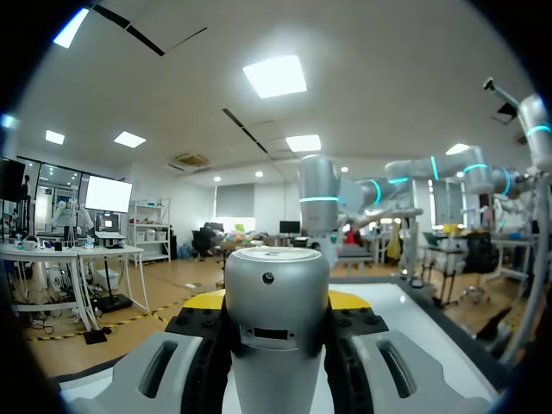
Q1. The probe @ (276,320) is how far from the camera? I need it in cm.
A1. Roughly 7 centimetres.

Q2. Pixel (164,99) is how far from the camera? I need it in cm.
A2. Roughly 173 centimetres.

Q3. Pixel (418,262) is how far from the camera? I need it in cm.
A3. Roughly 293 centimetres.

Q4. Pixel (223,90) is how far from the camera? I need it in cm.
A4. Roughly 181 centimetres.

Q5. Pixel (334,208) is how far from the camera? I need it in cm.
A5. Roughly 44 centimetres.

